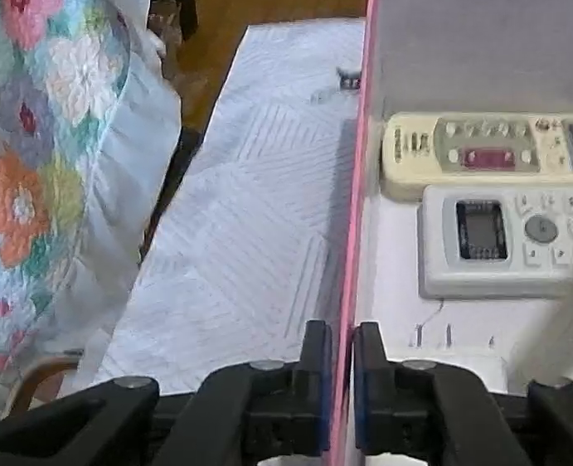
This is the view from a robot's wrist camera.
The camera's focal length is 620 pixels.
Query: Need the camera-distance difference: pixel column 358, row 5 minus pixel column 497, row 145. (in mm) Number only.
Result: 1383
Query: Estimate how far from the lens pixel column 470, row 439 is. (in mm) Number only.
Result: 75
Query: Seen from the camera, which is farther off, pixel column 292, row 128 or pixel column 250, row 324?
Result: pixel column 292, row 128
Query: Judge whether pixel column 197, row 248 lies more than 700 millimeters away from the camera.
Result: No
